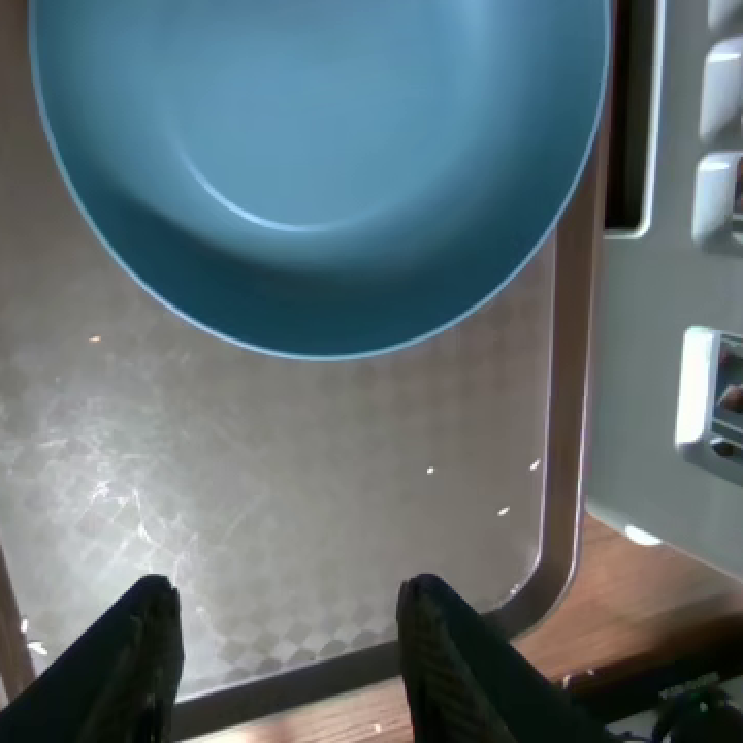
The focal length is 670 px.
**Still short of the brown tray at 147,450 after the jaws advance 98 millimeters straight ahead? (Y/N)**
Y

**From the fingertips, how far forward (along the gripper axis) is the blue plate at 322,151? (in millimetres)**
Approx. 214 millimeters

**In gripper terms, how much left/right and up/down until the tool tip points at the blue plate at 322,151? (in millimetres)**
Right by 16 millimeters, then up by 33 millimeters

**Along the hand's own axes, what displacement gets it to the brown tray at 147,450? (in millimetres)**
Left by 59 millimeters, then down by 87 millimeters, then forward by 176 millimeters

